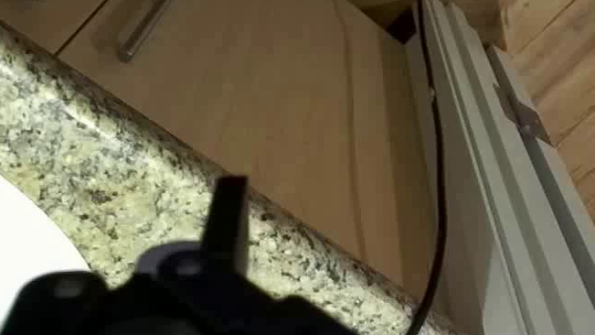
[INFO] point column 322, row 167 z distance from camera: 63.9 cm
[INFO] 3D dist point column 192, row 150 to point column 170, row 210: 5.0 cm
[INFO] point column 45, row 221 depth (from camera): 54.5 cm
